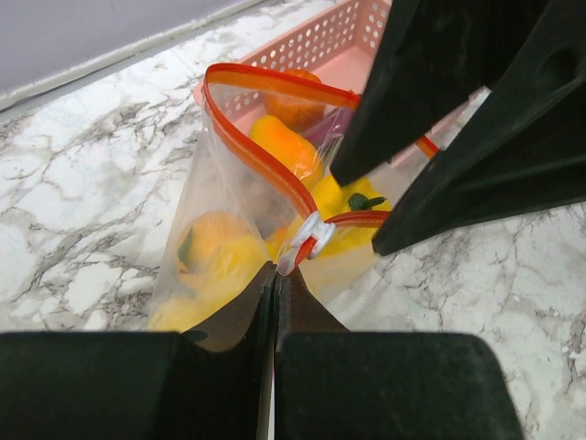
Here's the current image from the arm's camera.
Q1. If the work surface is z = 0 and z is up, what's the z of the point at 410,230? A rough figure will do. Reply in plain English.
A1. Relative to the work surface, the height of the point at 410,230 is 267 millimetres.

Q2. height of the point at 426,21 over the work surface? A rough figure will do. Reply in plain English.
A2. Relative to the work surface, the height of the point at 426,21 is 296 millimetres.

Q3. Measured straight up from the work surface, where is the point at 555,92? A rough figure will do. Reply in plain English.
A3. Measured up from the work surface, the point at 555,92 is at 317 millimetres.

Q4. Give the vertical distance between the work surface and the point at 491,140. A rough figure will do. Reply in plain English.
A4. Relative to the work surface, the height of the point at 491,140 is 301 millimetres.

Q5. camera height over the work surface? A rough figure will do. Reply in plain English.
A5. The lens's height over the work surface is 372 millimetres.

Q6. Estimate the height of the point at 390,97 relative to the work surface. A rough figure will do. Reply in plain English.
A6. The point at 390,97 is 270 millimetres above the work surface.

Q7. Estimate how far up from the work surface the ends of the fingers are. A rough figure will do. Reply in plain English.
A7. The fingertips are 229 millimetres off the work surface.

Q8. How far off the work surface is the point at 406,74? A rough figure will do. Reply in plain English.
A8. The point at 406,74 is 279 millimetres above the work surface.

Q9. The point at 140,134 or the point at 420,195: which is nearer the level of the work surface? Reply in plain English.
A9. The one that's lower is the point at 140,134.

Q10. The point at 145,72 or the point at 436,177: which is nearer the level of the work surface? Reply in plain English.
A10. Of the point at 145,72 and the point at 436,177, the point at 145,72 is lower.

